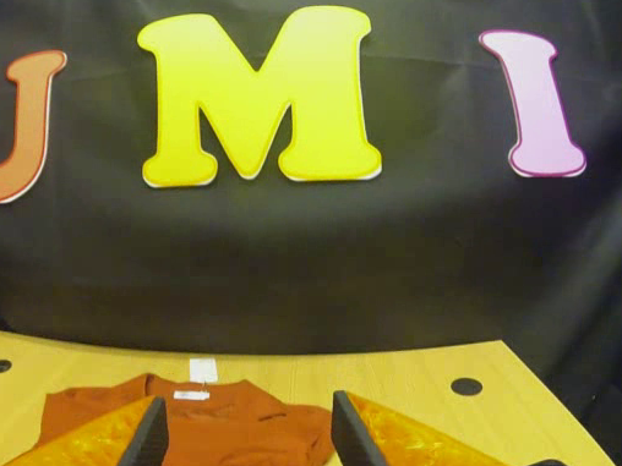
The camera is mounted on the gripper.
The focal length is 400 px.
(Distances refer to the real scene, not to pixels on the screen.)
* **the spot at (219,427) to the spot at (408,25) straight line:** 76 cm
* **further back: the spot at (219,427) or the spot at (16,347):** the spot at (16,347)
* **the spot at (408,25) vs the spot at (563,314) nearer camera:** the spot at (408,25)
